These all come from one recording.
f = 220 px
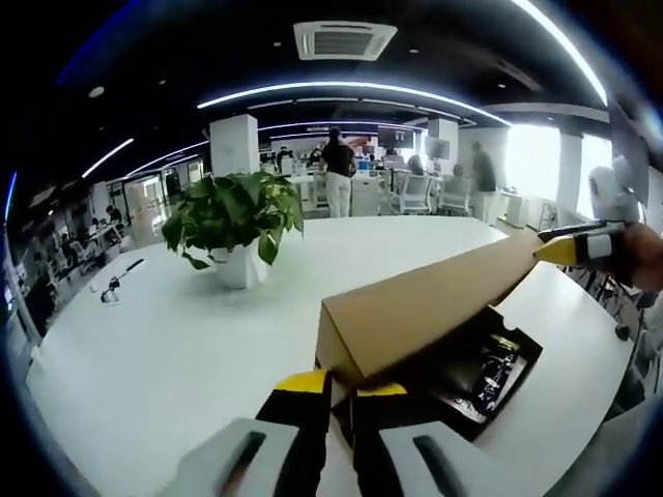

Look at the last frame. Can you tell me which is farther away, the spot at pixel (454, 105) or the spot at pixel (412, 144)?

the spot at pixel (454, 105)

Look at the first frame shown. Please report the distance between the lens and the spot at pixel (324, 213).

3.01 metres

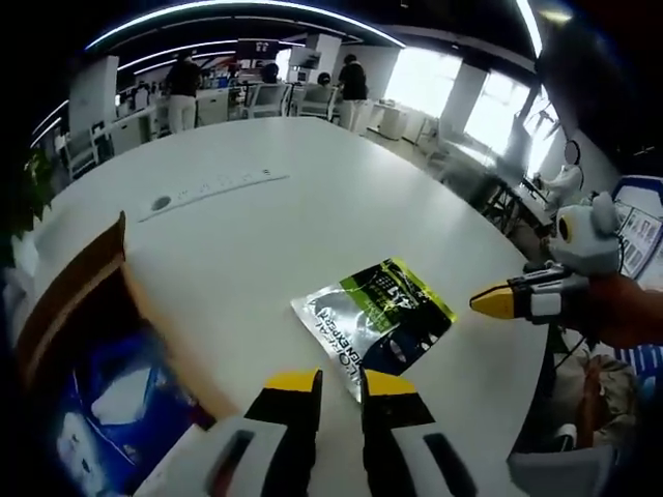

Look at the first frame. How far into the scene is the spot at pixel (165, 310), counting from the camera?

0.44 metres

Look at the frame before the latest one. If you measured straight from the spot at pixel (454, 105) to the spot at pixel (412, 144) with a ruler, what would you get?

2.27 metres

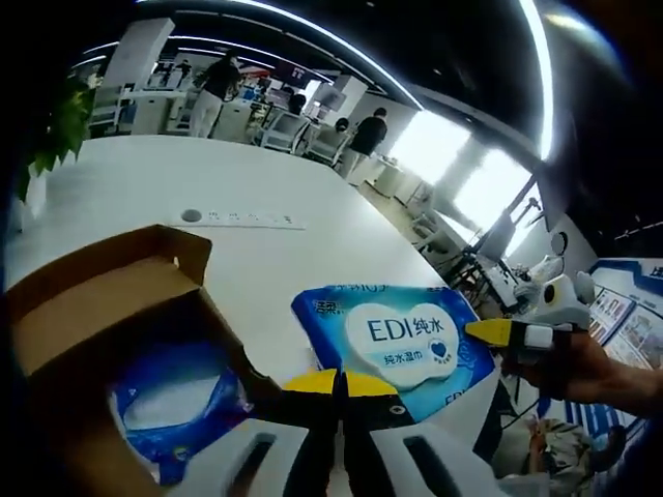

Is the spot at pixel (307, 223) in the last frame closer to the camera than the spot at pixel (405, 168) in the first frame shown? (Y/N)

Y

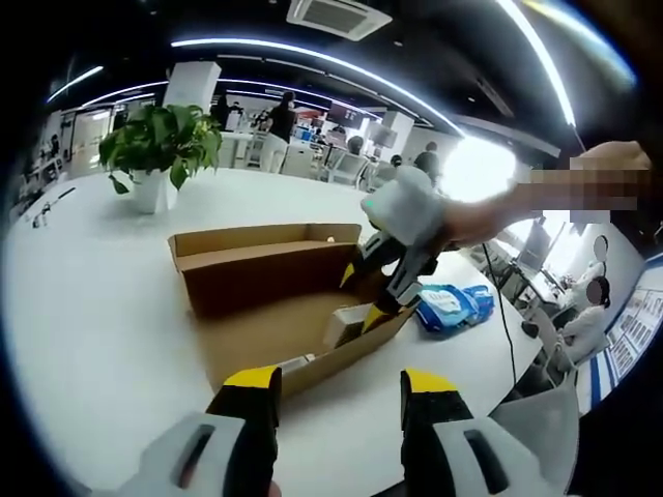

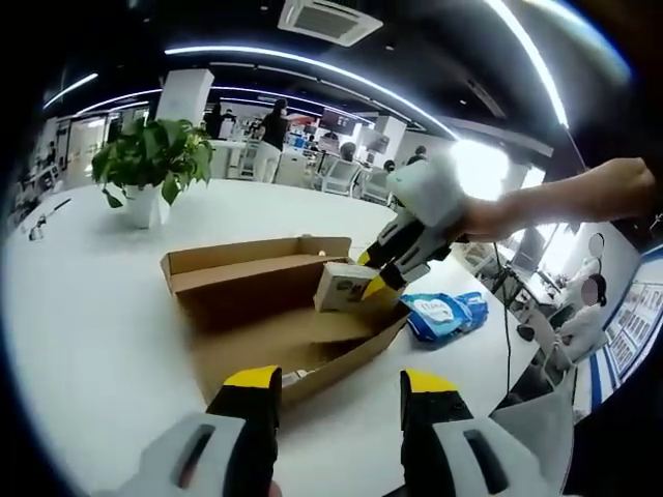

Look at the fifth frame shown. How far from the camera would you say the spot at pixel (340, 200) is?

1.10 metres

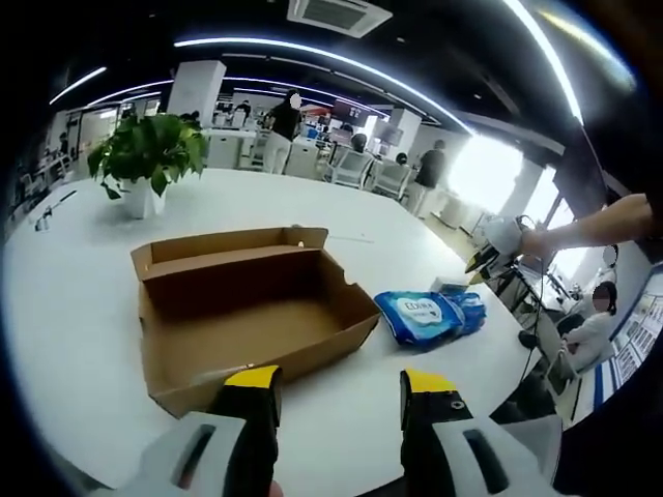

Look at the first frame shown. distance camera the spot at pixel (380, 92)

3.35 metres

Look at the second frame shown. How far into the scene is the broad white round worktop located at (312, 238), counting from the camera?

0.29 metres

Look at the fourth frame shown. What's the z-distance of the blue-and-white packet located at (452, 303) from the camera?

0.43 metres

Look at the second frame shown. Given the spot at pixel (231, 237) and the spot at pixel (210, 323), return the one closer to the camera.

the spot at pixel (210, 323)

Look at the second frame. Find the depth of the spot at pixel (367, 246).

0.30 metres

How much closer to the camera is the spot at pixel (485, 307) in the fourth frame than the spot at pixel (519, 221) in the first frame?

2.75 metres

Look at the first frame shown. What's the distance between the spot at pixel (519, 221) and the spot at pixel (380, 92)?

3.85 metres

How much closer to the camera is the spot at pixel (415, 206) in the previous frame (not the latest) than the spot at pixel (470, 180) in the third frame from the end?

3.75 metres

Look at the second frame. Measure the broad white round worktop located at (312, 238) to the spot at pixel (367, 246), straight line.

0.08 metres

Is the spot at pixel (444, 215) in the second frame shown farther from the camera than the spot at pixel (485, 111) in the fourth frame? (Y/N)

N

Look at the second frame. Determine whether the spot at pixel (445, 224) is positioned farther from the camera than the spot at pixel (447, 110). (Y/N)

N

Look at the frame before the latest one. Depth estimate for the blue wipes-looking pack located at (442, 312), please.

0.43 metres

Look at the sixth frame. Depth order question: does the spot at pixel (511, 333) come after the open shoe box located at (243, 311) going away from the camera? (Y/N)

Y

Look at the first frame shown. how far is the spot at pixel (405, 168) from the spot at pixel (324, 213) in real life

1.37 metres

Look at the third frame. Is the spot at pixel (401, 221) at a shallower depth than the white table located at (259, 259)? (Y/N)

N

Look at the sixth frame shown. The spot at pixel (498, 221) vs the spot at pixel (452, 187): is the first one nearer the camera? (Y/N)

Y

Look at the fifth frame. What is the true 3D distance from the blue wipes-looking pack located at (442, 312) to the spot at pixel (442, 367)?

0.12 metres

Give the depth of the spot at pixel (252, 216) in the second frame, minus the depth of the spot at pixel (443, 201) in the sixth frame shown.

-3.45 metres

